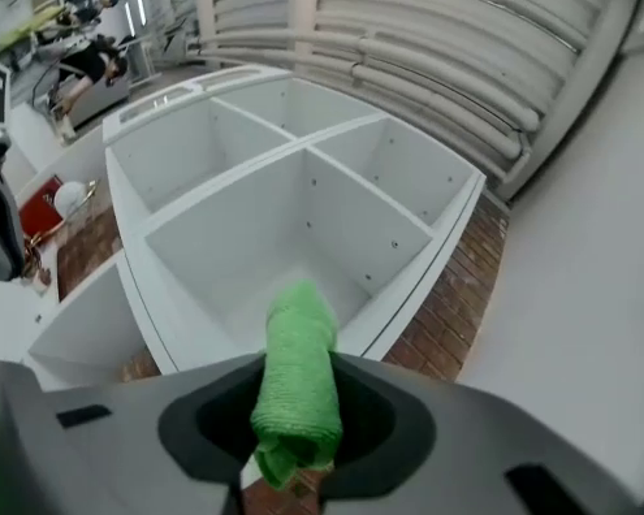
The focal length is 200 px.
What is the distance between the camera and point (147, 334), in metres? Around 0.145 metres.
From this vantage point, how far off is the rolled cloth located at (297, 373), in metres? That's 0.077 metres.
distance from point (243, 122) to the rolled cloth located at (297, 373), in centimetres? Roughly 51.9 centimetres.
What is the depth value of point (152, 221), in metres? Its depth is about 0.205 metres.
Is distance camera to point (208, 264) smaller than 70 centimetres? yep
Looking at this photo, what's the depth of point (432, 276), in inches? Point (432, 276) sits about 9.0 inches away.
